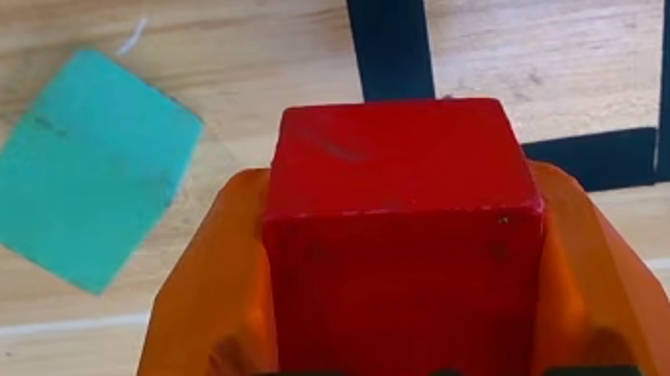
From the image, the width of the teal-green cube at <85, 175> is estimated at 39 mm.
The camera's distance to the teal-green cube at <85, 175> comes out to 183 mm.
